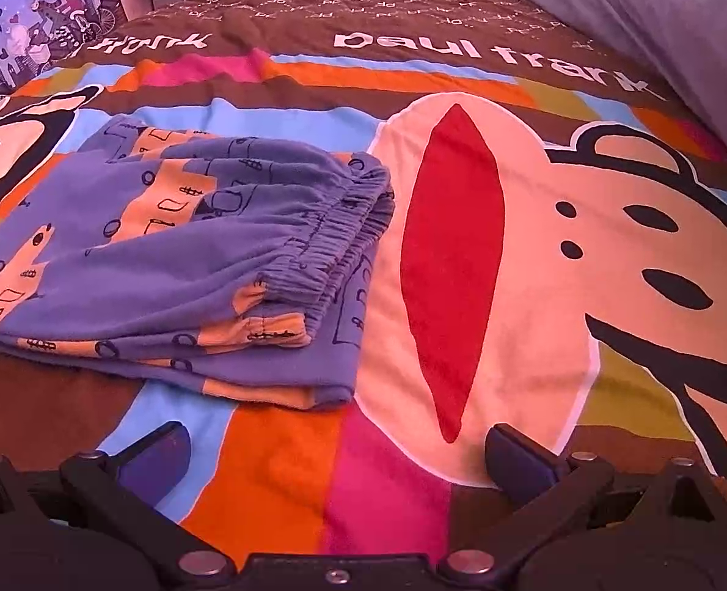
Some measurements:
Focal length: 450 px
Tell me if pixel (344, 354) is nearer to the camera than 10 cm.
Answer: no
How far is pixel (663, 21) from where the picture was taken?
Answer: It's roughly 38.1 cm from the lens.
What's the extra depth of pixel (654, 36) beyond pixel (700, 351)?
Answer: Roughly 23.3 cm.
